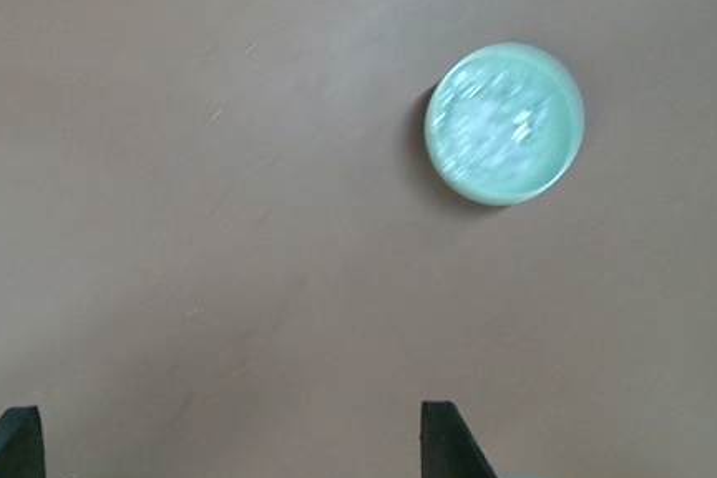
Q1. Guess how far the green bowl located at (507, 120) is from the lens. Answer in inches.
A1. 22.8

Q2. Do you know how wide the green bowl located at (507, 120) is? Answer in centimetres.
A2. 14.3

